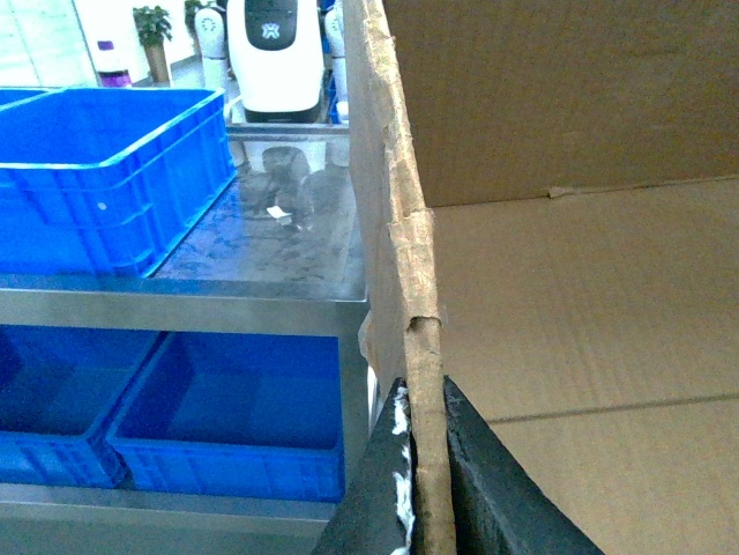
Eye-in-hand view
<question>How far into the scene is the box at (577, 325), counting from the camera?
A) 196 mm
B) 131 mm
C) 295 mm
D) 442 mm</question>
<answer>C) 295 mm</answer>
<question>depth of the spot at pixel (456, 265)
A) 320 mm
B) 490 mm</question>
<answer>A) 320 mm</answer>
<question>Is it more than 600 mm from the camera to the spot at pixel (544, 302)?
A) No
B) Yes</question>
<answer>A) No</answer>
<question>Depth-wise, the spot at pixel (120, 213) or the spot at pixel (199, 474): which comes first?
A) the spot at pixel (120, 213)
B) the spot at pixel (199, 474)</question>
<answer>A) the spot at pixel (120, 213)</answer>
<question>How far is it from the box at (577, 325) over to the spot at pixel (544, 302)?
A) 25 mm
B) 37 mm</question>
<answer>A) 25 mm</answer>
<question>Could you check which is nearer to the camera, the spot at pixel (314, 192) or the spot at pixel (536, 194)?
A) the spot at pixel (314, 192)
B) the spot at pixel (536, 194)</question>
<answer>B) the spot at pixel (536, 194)</answer>
